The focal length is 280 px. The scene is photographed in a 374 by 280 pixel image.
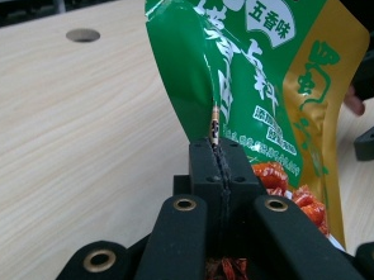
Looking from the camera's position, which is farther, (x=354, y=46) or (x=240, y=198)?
(x=354, y=46)

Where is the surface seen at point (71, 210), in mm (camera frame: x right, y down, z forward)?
(-90, 56, 214)

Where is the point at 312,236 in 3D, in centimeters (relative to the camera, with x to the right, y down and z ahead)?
(2.8, 2.1, 6.0)

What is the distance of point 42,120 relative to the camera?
0.280 metres

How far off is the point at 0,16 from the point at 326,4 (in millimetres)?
2308

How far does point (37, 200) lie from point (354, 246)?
261mm

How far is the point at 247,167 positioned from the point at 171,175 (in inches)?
6.63

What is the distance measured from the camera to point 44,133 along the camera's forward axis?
26.7cm

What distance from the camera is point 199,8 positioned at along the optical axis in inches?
5.67

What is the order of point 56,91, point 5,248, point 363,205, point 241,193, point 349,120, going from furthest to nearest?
point 349,120 → point 56,91 → point 363,205 → point 5,248 → point 241,193

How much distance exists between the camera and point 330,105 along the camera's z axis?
0.176 metres

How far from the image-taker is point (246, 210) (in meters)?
0.079

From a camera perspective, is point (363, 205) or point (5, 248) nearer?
point (5, 248)

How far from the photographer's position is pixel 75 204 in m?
0.219

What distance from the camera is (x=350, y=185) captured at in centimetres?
27.2

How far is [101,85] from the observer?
334mm

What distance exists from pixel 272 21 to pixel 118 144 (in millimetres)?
175
